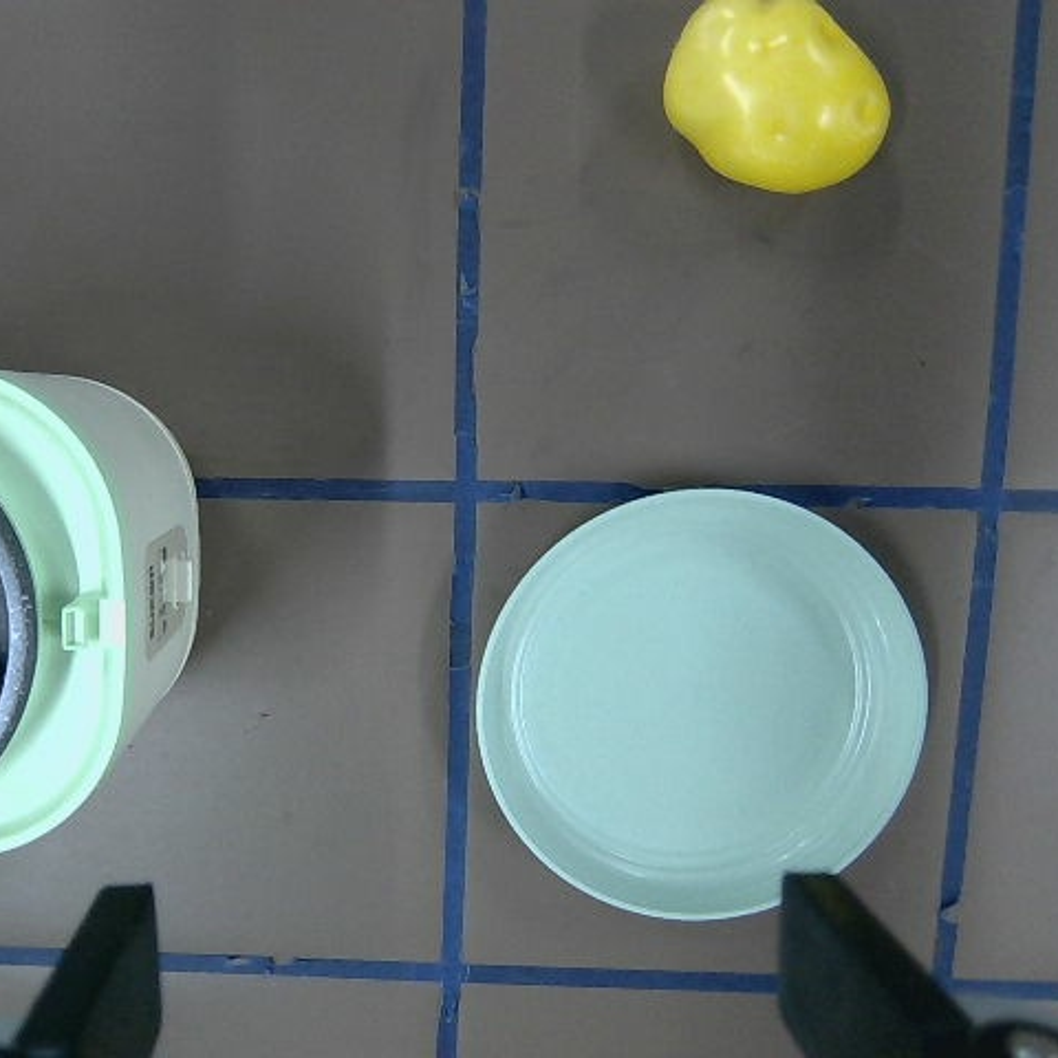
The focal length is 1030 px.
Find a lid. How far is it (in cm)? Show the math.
Position in the image: (702, 673)
Opposite edges: (500, 806), (900, 600)
Span in the image = √((900 - 500)² + (806 - 600)²) = 450 px
Actual span ≈ 20.2 cm
Distance = focal length · actual span / span in the image = 1030 · 20.2 / 450 = 46.2 cm
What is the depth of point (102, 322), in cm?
47.4
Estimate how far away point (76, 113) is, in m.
0.462
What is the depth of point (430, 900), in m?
0.504
